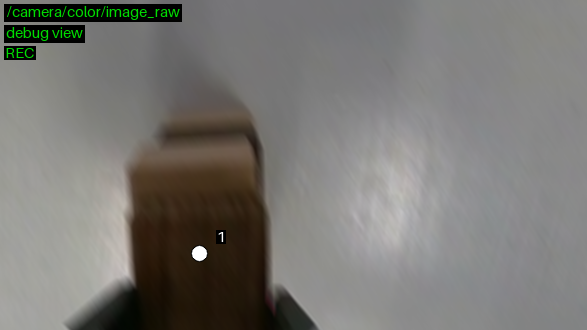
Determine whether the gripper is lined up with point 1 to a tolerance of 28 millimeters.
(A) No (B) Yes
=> (B)
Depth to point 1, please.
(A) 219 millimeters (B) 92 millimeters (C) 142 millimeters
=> (C)
